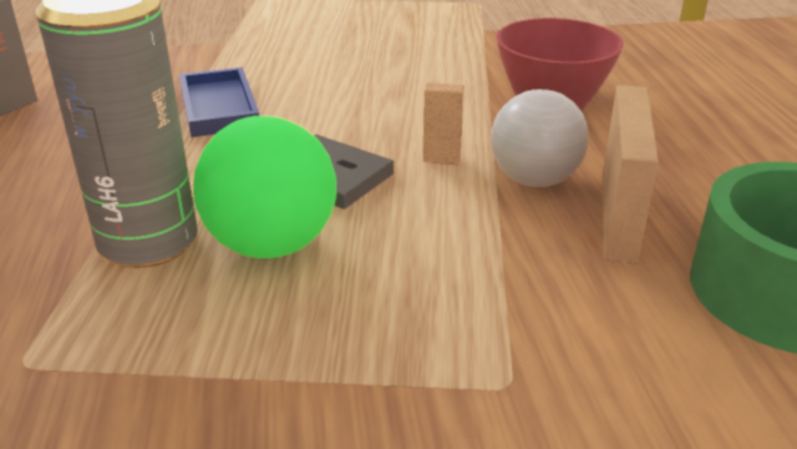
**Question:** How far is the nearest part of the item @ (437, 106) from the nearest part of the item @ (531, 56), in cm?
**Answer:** approx. 7.1 centimeters

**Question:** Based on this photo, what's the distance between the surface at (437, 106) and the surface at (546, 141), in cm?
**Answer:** approx. 7.4 centimeters

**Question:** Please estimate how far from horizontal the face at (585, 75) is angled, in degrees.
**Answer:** approx. 72°

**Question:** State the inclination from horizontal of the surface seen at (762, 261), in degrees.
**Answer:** approx. 90°

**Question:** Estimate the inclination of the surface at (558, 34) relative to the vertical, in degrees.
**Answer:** approx. 18°

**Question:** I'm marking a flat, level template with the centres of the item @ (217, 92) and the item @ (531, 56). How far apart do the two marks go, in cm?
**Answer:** approx. 24.1 centimeters

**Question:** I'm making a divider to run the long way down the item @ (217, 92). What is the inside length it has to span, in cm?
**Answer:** approx. 7.4 centimeters

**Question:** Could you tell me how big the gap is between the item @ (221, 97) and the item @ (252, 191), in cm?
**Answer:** approx. 10.5 centimeters

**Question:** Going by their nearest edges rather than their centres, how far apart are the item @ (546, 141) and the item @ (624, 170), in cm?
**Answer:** approx. 1.2 centimeters

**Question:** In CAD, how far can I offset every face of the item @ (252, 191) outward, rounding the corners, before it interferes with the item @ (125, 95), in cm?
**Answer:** approx. 0.4 centimeters

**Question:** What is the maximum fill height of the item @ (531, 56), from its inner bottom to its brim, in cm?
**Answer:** approx. 3.8 centimeters

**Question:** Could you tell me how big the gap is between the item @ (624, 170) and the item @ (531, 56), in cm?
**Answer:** approx. 7.0 centimeters

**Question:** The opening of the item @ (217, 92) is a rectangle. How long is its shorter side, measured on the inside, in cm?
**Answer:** approx. 3.9 centimeters

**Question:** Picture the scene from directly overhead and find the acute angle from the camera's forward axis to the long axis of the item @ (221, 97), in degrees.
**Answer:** approx. 17°

